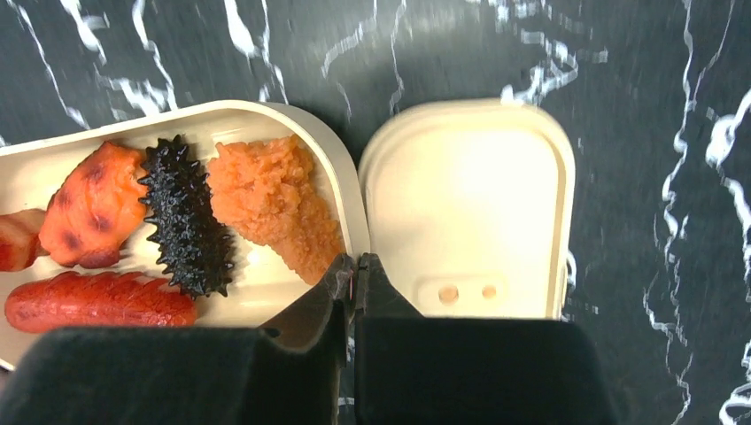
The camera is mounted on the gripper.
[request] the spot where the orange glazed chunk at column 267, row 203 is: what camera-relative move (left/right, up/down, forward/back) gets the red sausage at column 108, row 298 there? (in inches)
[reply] right: 3.3 / up: 1.7 / back: 1.4
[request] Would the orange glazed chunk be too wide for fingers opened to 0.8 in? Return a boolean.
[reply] true
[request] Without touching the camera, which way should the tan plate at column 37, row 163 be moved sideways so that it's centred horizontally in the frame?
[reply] right
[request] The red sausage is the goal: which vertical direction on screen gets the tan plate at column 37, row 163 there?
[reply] down
